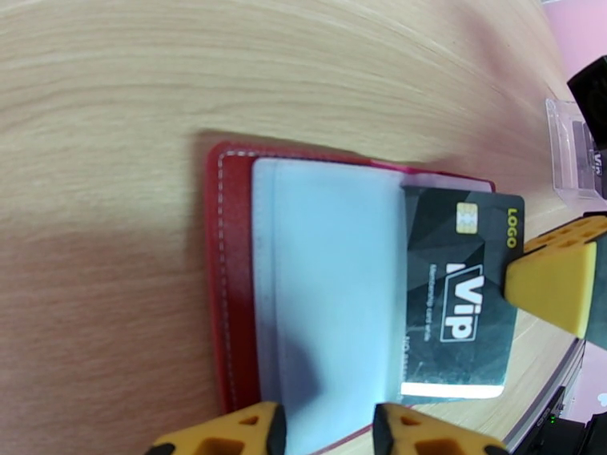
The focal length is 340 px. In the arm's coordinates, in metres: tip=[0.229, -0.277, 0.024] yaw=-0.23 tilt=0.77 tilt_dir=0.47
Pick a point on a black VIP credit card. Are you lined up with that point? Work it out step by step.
Black VIP credit card: pixel (461, 297)
Where the gripper would land, going straight down: (310, 402)
Gap right in the picture ≈ 0.059 m
Gap up in the picture ≈ 0.030 m
Picture right, in the arm's axes = (cos(yaw), sin(yaw)) = (cos(-0.23), sin(-0.23)) = (0.974, -0.228)
Picture up, in the arm's axes = (-sin(yaw), cos(yaw)) = (0.228, 0.974)
Move = gap right × picture right + gap up × picture up = 0.059 × (0.974, -0.228) + 0.030 × (0.228, 0.974) = (0.064, 0.016) m
New position = tip + move = (0.229, -0.277) + (0.064, 0.016) = (0.293, -0.261) m
Length of the move = √(0.064² + 0.016²) = 0.066 m
Lined up (within 0.02 m)? 0.066 ≥ 0.02, so no
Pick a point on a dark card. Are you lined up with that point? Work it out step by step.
Dark card: pixel (600, 168)
Where the gripper would land, going straight down: (310, 402)
Gap right in the picture ≈ 0.343 m
Gap up in the picture ≈ 0.137 m
Picture right, in the arm's axes = (cos(yaw), sin(yaw)) = (cos(-0.23), sin(-0.23)) = (0.974, -0.228)
Picture up, in the arm's axes = (-sin(yaw), cos(yaw)) = (0.228, 0.974)
Move = gap right × picture right + gap up × picture up = 0.343 × (0.974, -0.228) + 0.137 × (0.228, 0.974) = (0.365, 0.055) m
New position = tip + move = (0.229, -0.277) + (0.365, 0.055) = (0.594, -0.222) m
Length of the move = √(0.365² + 0.055²) = 0.369 m
Lined up (within 0.02 m)? 0.369 ≥ 0.02, so no
